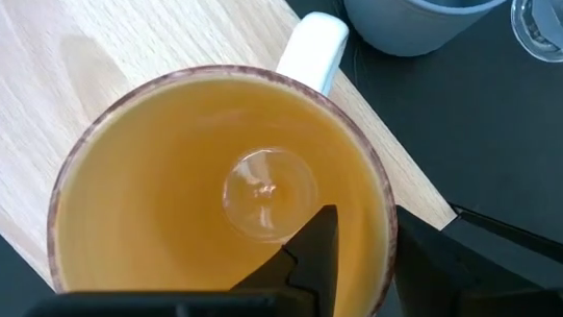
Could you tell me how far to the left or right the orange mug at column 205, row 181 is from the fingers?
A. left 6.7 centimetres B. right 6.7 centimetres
A
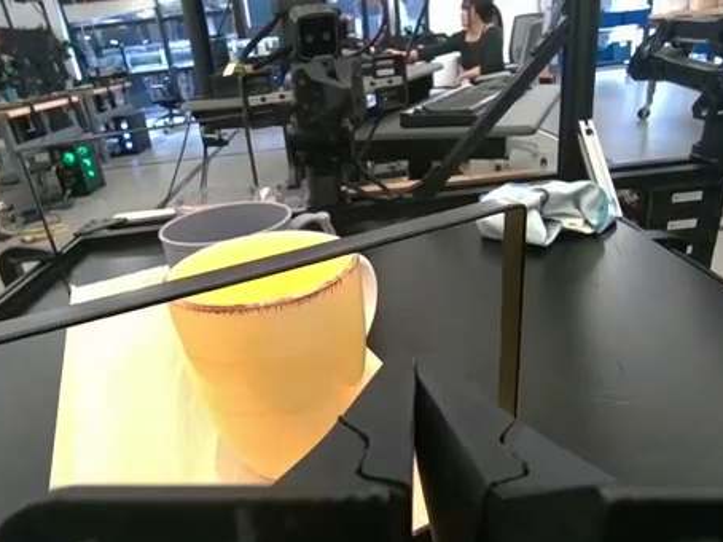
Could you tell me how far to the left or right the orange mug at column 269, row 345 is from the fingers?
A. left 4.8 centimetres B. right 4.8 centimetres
A
